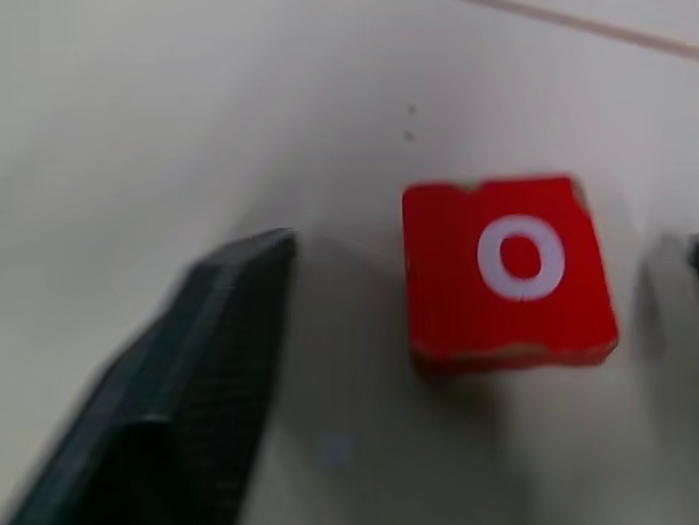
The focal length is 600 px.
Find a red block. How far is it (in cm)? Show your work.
Pixel: (508, 290)
Edge pixels: (406, 280), (602, 268)
Apparent size = sqrt((602 - 406)**2 + (280 - 268)**2) = 196 px
True size ~ 3.0 cm
Depth = focal length * true size / apparent size = 600 * 3.0 / 196 = 9.2 cm
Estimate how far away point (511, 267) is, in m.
0.091
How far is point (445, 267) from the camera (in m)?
0.092
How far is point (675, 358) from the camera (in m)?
0.097
